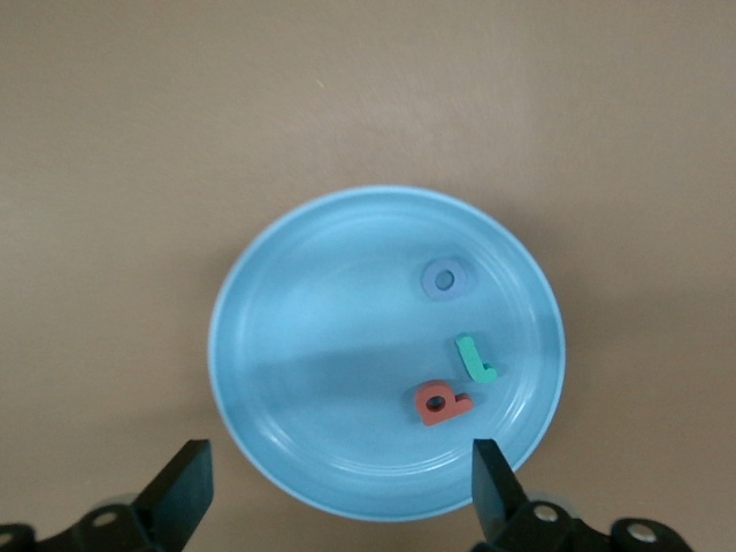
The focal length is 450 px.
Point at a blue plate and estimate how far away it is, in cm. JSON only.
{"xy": [343, 309], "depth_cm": 26.4}
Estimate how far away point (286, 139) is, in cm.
25.0
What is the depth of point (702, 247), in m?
0.26
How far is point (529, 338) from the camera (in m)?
0.26
